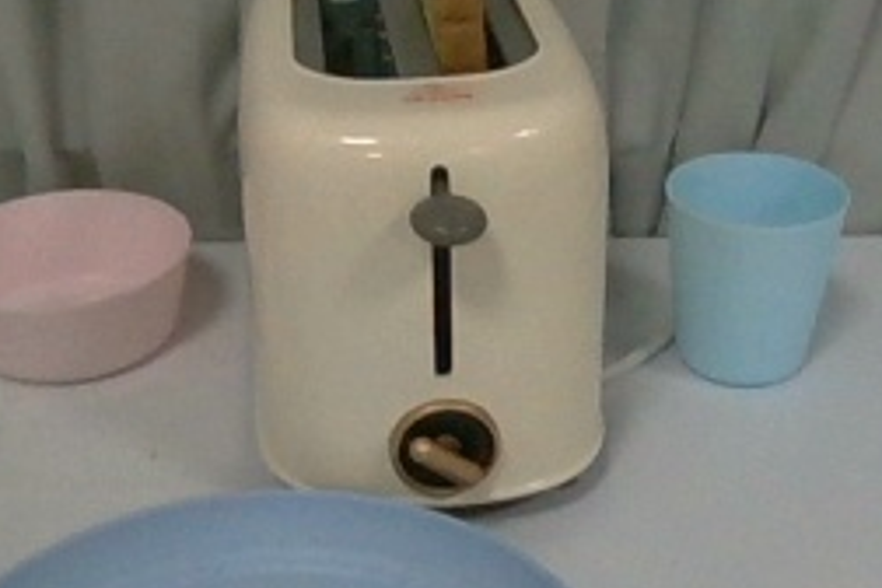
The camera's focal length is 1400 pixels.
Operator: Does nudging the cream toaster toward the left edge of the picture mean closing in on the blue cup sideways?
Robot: no
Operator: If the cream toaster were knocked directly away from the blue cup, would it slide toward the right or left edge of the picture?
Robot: left
